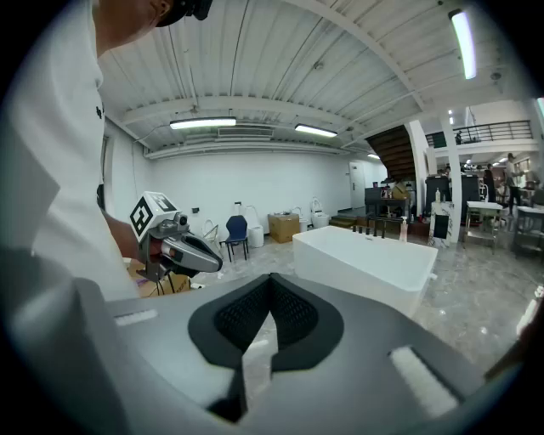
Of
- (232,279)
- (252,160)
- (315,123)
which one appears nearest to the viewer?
(232,279)

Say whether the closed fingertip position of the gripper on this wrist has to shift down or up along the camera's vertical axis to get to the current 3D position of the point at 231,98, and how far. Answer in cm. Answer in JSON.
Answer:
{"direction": "up", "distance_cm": 188.6}

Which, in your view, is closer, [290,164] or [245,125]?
[245,125]

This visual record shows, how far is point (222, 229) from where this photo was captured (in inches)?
131.72

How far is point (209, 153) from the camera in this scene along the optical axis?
300.1 cm

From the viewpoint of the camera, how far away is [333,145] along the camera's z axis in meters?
4.068

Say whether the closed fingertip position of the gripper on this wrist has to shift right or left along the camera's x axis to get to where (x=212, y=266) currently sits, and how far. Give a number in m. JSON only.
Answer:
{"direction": "left", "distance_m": 0.084}

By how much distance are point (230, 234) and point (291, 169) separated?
261.9cm

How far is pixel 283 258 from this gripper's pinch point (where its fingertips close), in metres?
2.336

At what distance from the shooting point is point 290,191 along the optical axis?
387.5 cm

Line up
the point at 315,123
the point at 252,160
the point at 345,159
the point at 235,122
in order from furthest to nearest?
the point at 345,159 → the point at 252,160 → the point at 315,123 → the point at 235,122

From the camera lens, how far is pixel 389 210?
250.5 cm

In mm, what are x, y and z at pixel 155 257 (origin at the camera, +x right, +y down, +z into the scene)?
(-200, 78, 171)

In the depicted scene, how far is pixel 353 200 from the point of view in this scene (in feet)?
15.603

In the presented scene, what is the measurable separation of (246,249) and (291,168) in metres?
2.693

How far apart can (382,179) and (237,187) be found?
7.034 metres

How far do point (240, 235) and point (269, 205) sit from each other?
4.704 feet

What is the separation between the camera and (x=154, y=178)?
8.801 ft

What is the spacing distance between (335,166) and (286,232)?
10.751 feet

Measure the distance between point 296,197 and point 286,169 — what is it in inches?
36.19

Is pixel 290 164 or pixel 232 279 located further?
pixel 290 164

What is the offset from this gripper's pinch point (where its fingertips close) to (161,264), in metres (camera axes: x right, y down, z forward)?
(-0.184, 0.037, 0.068)

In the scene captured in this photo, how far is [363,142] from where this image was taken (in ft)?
10.765

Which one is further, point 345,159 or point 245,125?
point 345,159

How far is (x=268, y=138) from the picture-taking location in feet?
9.637

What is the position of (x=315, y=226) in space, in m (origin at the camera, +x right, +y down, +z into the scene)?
(1.413, 0.429, 3.977)

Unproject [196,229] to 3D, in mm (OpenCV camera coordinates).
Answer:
(-1993, 448, 3134)
